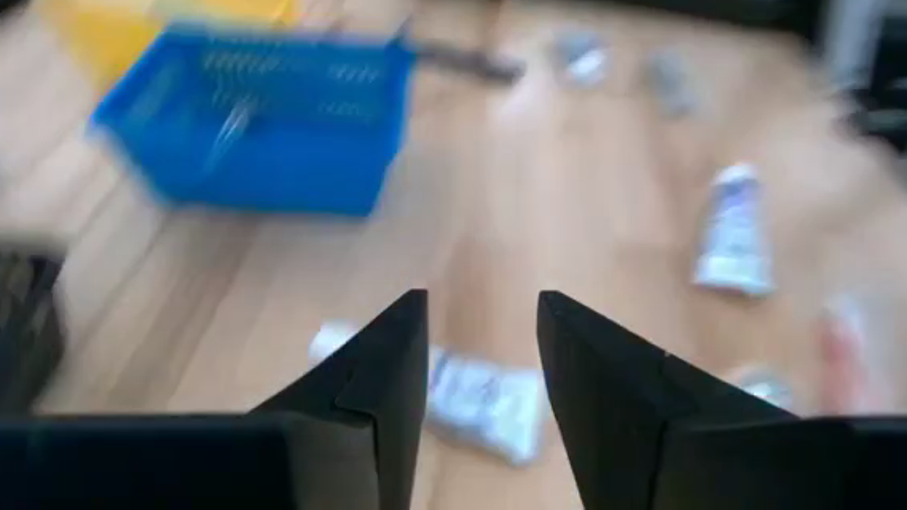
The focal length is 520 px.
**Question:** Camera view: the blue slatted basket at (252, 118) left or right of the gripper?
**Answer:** Left

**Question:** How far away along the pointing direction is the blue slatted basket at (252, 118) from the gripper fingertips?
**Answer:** 25.5 centimeters

